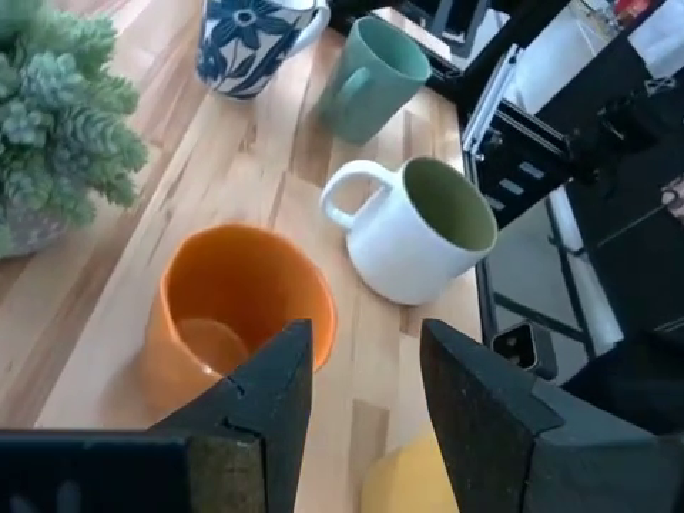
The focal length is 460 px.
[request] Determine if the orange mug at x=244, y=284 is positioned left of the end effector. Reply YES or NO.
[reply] YES
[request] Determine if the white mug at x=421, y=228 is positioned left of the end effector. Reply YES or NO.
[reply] NO
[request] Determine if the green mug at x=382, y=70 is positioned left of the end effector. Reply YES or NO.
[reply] NO
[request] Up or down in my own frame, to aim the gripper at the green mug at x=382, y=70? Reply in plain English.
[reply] Move the gripper up.
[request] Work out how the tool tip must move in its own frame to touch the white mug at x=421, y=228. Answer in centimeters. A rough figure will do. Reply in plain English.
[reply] You'd move 5cm right, 4cm down and 23cm forward.
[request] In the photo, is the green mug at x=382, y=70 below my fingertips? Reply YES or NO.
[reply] NO.
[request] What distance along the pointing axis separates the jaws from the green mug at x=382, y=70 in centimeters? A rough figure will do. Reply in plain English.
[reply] 36cm along the approach axis.
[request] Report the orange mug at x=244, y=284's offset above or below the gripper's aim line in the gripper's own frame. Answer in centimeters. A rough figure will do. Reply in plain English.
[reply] The gripper should go 5cm down.
